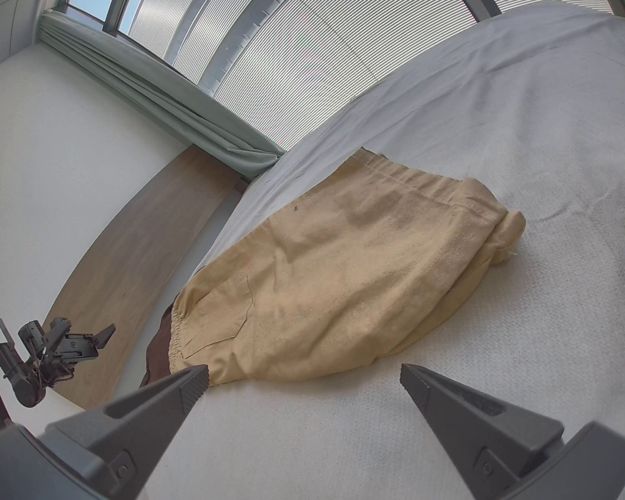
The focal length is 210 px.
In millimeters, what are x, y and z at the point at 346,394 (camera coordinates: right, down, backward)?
(25, 100, -125)

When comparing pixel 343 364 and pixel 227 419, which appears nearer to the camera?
pixel 343 364

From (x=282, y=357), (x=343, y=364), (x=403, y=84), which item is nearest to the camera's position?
(x=343, y=364)

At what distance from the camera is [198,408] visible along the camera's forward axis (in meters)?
0.238

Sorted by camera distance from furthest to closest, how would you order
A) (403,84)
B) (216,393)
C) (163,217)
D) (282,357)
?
(163,217) > (403,84) > (216,393) > (282,357)

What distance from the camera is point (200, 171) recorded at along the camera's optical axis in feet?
3.708

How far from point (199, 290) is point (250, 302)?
0.465 ft

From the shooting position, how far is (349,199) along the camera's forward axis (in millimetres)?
249

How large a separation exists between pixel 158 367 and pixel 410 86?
0.880 m

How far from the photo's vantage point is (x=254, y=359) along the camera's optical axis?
0.181 m

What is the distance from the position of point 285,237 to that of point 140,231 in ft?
3.058

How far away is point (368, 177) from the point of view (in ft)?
0.815

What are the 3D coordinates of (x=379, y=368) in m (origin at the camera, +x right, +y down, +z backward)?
(0.044, 0.077, -0.121)

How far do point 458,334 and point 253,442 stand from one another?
0.196m

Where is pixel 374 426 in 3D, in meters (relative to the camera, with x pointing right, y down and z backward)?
(0.039, 0.105, -0.098)

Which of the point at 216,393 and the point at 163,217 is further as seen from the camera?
the point at 163,217

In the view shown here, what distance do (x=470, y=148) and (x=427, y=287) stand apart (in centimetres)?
16.9

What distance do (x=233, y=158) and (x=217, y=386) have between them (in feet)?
3.935

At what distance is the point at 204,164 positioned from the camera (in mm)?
1163

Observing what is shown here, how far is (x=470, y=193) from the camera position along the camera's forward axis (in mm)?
113

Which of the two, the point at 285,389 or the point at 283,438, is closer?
the point at 283,438

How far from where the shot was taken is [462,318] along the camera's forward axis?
101 mm

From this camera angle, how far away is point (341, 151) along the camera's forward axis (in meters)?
0.439
